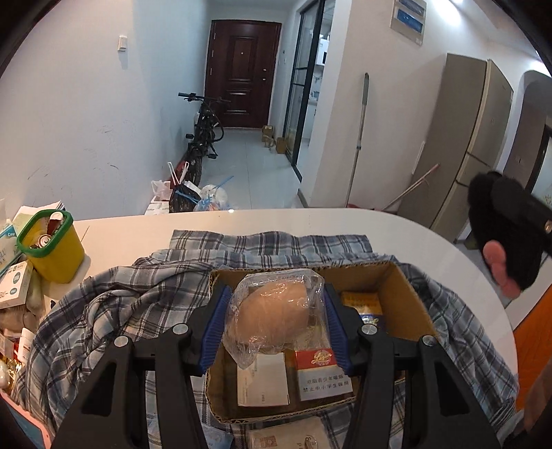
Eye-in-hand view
Input: How far apart are the white rounded table at pixel (x=344, y=225) and the blue-and-white plaid cloth at pixel (x=103, y=311) in real space, point to point?
A) 458 mm B) 842 mm C) 248 mm D) 1551 mm
Output: A
Input: Order the small white carton at pixel (x=262, y=380) and the white rounded table at pixel (x=344, y=225) by distance to the camera: which is closest?
A) the white rounded table B) the small white carton
Output: B
Input: How much is the distance from the spot at (x=371, y=336) to the spot at (x=183, y=111)?
A) 8108 mm B) 2632 mm C) 4619 mm D) 1499 mm
Output: B
Input: What's the z-distance of the blue-and-white plaid cloth at pixel (x=103, y=311) from the camera?
A) 186 mm B) 87 mm
Output: A
Input: Need depth of the spot at (x=120, y=205) from the camera.
A) 624 mm B) 929 mm
Output: B
Input: the depth at the spot at (x=186, y=182)?
A) 1146 mm B) 3247 mm C) 1622 mm D) 2295 mm
Output: C
Input: distance from the spot at (x=186, y=182) to the spot at (x=144, y=182)?
A) 424 mm B) 278 mm
Output: A
